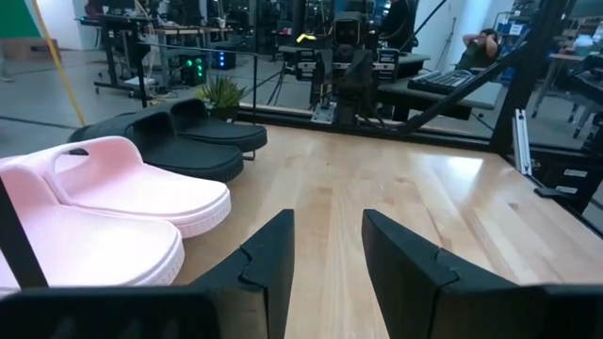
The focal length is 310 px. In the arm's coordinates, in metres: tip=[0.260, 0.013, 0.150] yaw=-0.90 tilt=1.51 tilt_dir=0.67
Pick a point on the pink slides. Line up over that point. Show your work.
Pink slides: at (112, 203)
Going straight down, the gripper lands: below the picture
Gap right in the picture ≈ -0.167 m
Gap up in the picture ≈ 0.132 m
Picture right, in the arm's axes = (cos(yaw), sin(yaw)) = (cos(-0.90), sin(-0.90)) = (0.622, -0.783)
Picture up, in the arm's axes = (-sin(yaw), cos(yaw)) = (0.783, 0.622)
Move = gap right * picture right + gap up * picture up = -0.167 * (0.622, -0.783) + 0.132 * (0.783, 0.622) = (-0.001, 0.213) m
Goal = tip + move = (0.260, 0.013) + (-0.001, 0.213) = (0.259, 0.226) m
Distance to move = sqrt((-0.001)^2 + 0.213^2) = 0.213 m
Lined up before the move (within 0.02 m)? 0.213 >= 0.02, so no
